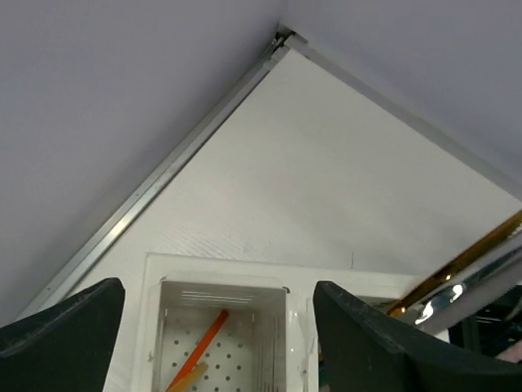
To reach the orange stick located at (213, 331), the hand has to go left.
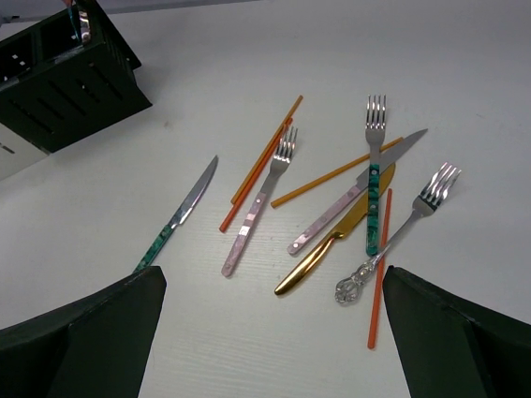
To reach the orange stick located at (390, 192), the hand has to go right.
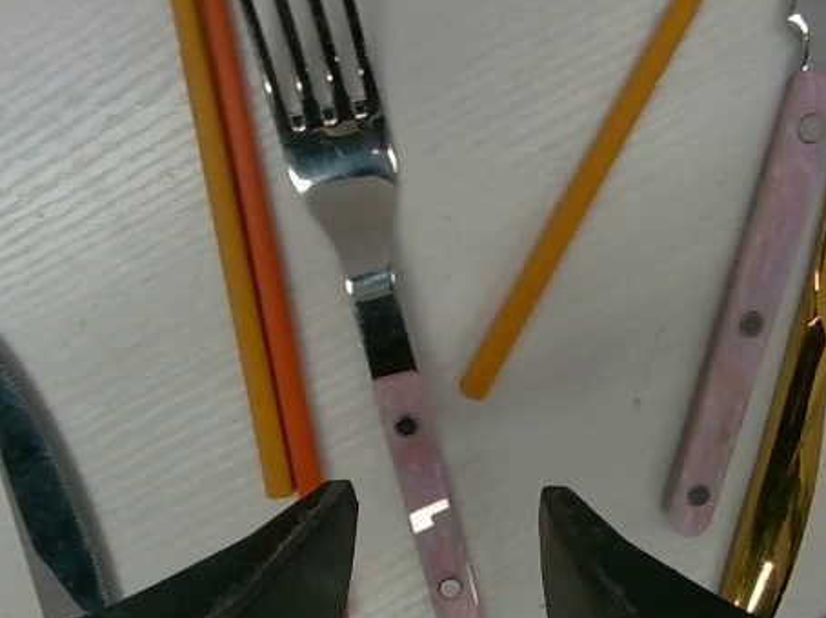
To reach the fork located at (337, 142), the hand has to go left.
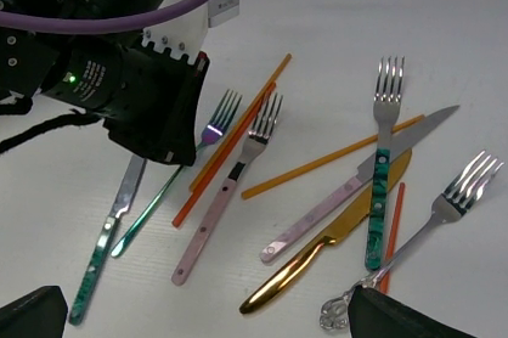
To reach the silver fork located at (463, 192), the hand has to go right.
